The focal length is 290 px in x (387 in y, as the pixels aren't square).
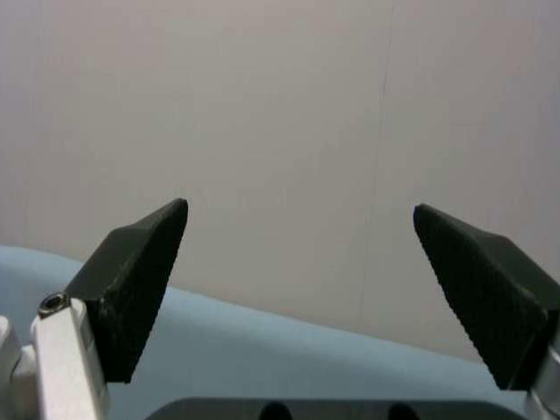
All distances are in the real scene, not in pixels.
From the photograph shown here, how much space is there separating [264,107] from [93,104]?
0.57 meters

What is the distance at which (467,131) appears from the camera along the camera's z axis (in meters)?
0.77

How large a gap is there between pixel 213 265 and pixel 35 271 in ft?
1.74

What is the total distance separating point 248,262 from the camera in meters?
0.88

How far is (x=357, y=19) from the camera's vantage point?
2.626 feet

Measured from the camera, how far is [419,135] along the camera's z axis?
2.589 ft

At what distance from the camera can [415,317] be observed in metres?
0.82

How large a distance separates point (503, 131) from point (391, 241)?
351 millimetres

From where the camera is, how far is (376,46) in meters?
0.80

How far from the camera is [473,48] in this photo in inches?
29.80

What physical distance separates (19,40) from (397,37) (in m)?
1.21

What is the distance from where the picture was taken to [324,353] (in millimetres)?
723

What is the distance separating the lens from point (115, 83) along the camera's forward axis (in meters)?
0.91

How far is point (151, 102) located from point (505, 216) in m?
1.04

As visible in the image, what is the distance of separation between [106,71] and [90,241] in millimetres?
420

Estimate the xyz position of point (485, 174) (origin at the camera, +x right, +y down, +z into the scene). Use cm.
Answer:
(54.3, -7.0, 76.5)

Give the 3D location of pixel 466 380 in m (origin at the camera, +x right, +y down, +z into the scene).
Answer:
(0.425, 0.291, 0.654)

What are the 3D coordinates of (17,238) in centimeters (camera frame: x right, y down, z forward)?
(-92.7, 7.5, 99.4)
